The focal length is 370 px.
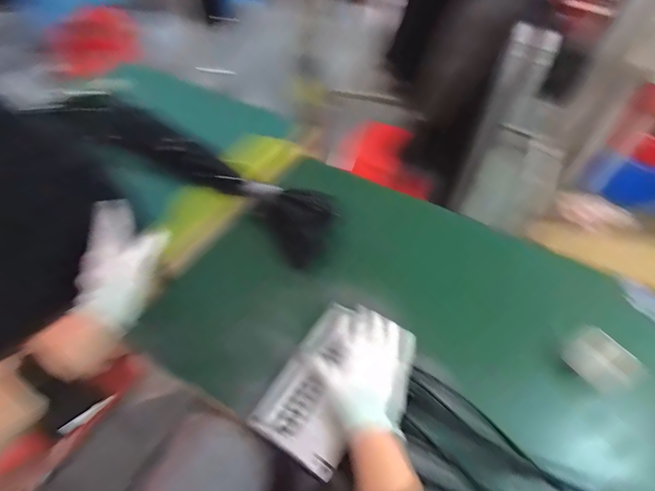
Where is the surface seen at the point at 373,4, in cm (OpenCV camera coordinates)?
(19.6, -102.6, 156.9)

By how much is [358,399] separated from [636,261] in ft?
4.333

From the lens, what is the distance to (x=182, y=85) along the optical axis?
93.6 centimetres

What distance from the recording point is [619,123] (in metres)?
0.949

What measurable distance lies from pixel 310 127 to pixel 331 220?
0.316 meters

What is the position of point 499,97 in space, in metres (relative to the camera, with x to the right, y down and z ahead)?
(0.384, -0.330, 0.821)

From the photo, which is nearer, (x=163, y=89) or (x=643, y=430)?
(x=643, y=430)

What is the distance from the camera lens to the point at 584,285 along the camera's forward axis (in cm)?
57.3

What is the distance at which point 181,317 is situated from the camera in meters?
0.561

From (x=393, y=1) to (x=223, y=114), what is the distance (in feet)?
3.419

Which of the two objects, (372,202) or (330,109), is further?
(330,109)

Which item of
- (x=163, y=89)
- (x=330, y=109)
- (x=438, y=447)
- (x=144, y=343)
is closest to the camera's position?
(x=438, y=447)

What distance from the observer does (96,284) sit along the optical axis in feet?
1.373

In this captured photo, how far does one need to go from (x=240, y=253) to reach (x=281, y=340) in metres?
0.168

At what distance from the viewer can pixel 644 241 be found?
50.42 inches

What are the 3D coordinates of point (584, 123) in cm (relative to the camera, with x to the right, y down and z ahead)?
(72.2, -34.3, 103.4)

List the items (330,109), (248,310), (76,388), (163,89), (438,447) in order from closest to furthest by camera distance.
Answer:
(76,388) < (438,447) < (248,310) < (163,89) < (330,109)

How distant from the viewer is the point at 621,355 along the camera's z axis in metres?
0.485

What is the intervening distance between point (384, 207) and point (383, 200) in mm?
13

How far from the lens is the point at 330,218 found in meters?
0.630

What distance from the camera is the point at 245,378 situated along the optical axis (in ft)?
1.991

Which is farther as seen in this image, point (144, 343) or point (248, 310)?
point (248, 310)

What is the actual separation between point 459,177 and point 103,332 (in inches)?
34.85
